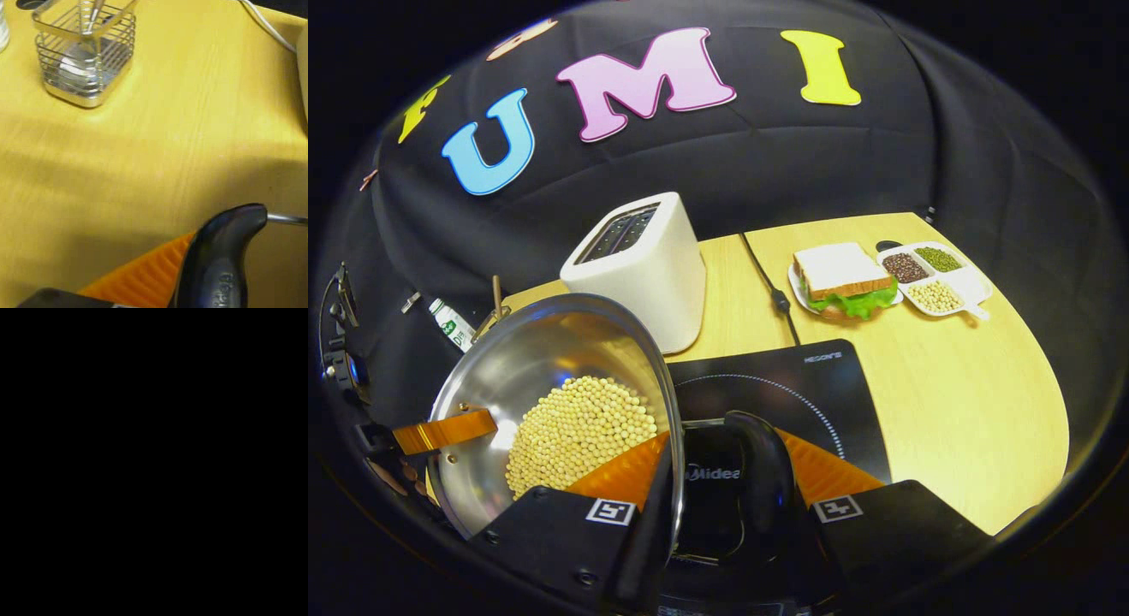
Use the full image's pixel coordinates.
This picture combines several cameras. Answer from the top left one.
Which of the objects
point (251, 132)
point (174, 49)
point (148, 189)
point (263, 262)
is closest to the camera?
point (263, 262)

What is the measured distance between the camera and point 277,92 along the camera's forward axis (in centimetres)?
35.6

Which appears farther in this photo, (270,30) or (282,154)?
(270,30)

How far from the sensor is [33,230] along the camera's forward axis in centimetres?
24.8

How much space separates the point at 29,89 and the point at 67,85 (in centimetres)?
6.0

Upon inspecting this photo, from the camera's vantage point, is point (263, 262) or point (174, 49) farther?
point (174, 49)

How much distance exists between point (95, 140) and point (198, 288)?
22.6 cm

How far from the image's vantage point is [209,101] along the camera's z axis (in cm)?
34.0

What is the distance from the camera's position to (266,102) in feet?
1.131

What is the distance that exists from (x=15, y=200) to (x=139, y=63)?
226 millimetres

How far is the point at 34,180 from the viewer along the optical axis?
0.898 feet

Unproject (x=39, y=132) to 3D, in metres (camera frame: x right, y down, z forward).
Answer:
(-0.115, -0.018, 0.301)

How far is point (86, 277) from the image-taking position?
0.755 ft

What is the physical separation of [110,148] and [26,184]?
91 mm

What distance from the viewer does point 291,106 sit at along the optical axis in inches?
13.48

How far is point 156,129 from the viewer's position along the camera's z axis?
315mm

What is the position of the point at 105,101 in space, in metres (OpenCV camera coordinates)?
(-0.052, -0.061, 0.331)
